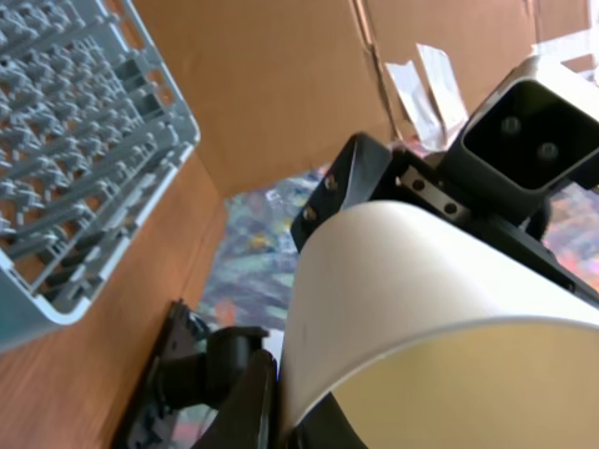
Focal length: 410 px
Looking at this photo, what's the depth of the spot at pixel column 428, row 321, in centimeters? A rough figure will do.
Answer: 6 cm
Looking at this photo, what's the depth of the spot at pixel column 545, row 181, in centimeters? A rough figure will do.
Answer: 18 cm
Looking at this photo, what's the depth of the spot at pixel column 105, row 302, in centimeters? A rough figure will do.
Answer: 50 cm
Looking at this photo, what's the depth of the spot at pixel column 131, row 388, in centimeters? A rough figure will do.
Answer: 50 cm
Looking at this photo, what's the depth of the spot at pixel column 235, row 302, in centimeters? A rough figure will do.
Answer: 114 cm
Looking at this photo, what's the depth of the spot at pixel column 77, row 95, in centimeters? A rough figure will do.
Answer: 54 cm
